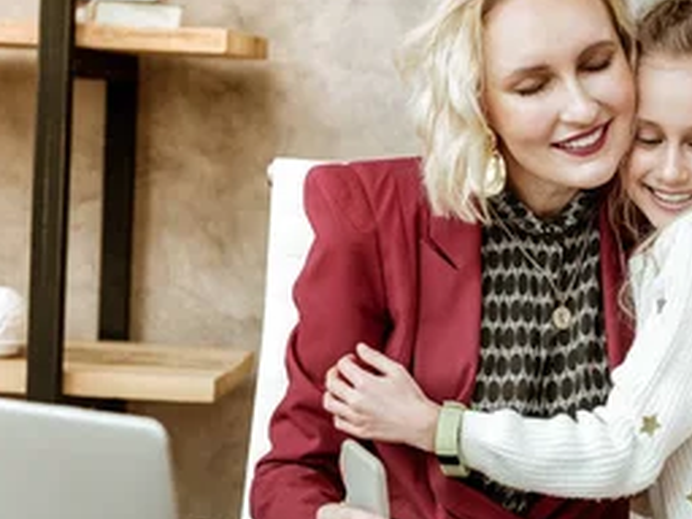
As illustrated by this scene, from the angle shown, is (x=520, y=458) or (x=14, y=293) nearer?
(x=520, y=458)

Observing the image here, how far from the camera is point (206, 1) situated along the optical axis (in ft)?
8.98

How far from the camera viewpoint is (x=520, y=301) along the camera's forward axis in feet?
6.07

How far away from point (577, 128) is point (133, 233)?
3.74ft

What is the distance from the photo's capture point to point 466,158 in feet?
5.97

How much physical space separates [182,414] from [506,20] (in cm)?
117

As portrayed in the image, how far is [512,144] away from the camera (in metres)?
1.85

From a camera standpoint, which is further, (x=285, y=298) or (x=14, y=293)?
(x=14, y=293)

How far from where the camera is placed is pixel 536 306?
1.85 metres

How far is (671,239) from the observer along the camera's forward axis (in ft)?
5.78

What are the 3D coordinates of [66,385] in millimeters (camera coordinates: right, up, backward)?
(-384, -172, -2405)

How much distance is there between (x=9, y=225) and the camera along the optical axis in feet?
9.24

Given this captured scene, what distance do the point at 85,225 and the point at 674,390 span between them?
1360mm

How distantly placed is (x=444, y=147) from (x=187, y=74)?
3.36ft

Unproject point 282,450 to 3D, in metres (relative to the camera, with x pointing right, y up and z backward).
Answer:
(-0.07, -0.20, -1.86)

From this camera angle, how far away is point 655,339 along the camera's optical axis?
66.4 inches

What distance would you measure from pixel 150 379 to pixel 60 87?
16.3 inches

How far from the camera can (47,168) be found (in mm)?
2370

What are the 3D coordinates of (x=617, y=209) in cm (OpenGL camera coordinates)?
(30, 6, -192)

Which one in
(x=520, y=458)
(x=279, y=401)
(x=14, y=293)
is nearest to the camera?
(x=520, y=458)

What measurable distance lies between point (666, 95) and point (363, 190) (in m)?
0.34

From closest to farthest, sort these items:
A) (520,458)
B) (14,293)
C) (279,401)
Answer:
(520,458)
(279,401)
(14,293)

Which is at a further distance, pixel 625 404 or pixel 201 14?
pixel 201 14
